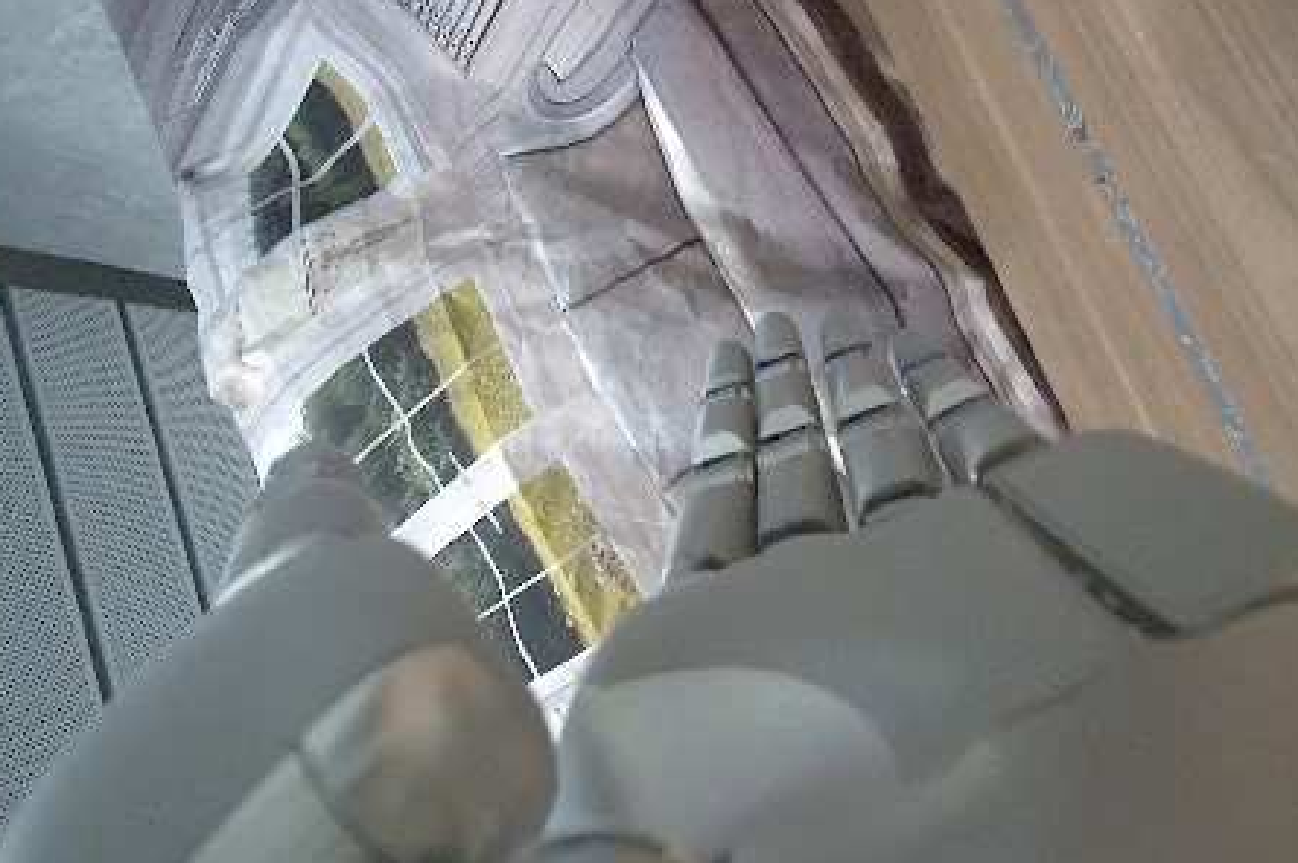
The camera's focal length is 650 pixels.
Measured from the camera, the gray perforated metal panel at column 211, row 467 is 136.1 centimeters away.
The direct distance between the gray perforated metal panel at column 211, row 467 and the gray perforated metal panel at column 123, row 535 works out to 20.3 centimeters.
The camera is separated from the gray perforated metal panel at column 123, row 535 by 118.0 centimeters.
